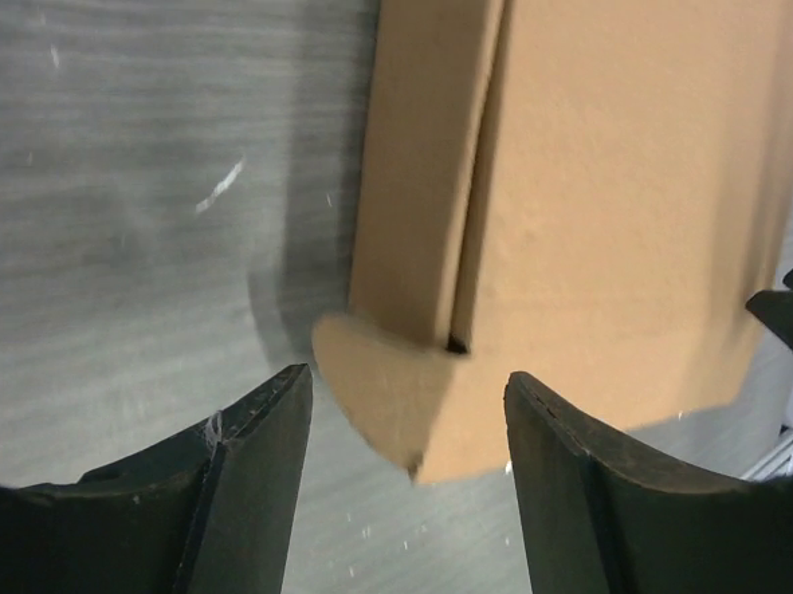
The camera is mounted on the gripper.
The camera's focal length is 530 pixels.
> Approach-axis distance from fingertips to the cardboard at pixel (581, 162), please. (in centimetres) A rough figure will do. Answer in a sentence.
Along the gripper's pointing direction, the cardboard at pixel (581, 162) lies ahead of the fingertips by 8 centimetres.
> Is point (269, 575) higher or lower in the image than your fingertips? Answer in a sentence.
Point (269, 575) is lower in the image.
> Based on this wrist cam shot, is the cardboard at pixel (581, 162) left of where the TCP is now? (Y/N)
N
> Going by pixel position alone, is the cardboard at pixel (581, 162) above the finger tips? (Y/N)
Y.
